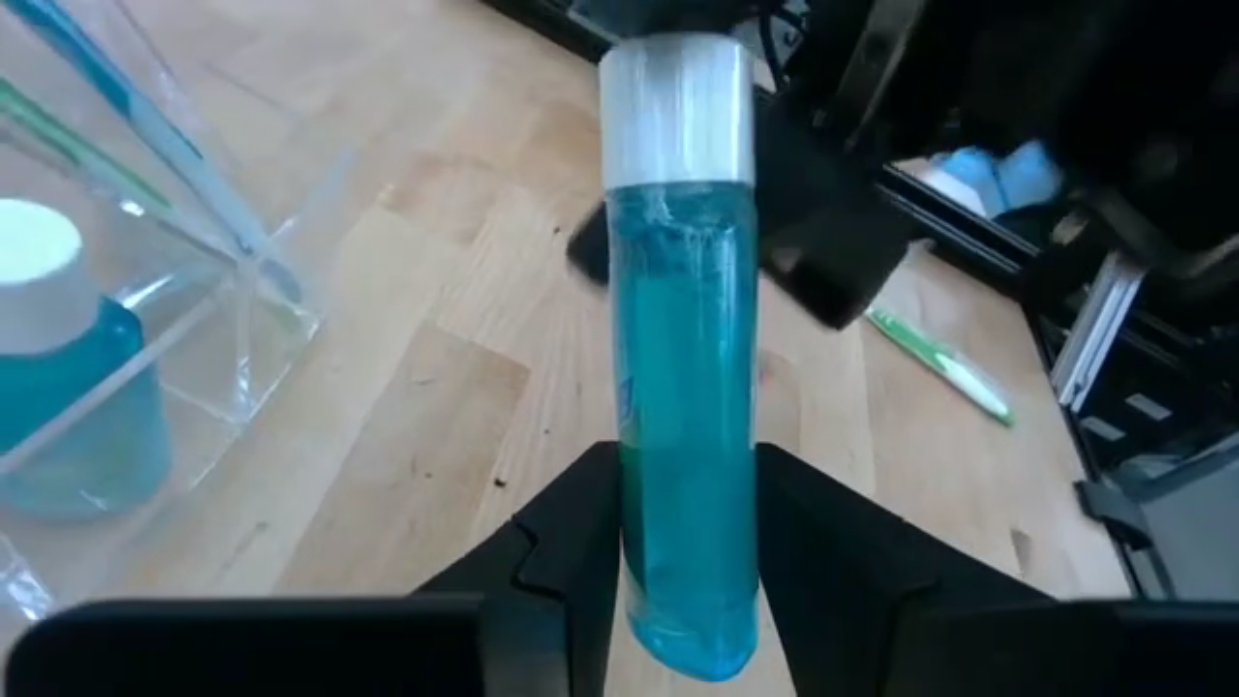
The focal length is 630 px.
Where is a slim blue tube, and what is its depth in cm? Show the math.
Location: (676, 332)
Opposite edges: (615, 359), (756, 355)
Size in pixels = √((756 − 615)² + (359 − 355)²) = 141 px
Real size ≈ 1.9 cm
Distance from the camera = focal length × real size ÷ size in pixels = 630 × 1.9 ÷ 141 = 8.5 cm
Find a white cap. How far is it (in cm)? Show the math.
Location: (674, 107)
Opposite edges: (600, 114), (753, 108)
Size in pixels = √((753 − 600)² + (114 − 108)²) = 153 px
Real size ≈ 2.0 cm
Distance from the camera = focal length × real size ÷ size in pixels = 630 × 2.0 ÷ 153 = 8.2 cm
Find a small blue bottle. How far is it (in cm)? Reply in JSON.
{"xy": [57, 368], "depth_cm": 11.5}
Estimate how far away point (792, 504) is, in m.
0.084
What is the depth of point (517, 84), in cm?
38.7
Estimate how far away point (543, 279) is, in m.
0.299
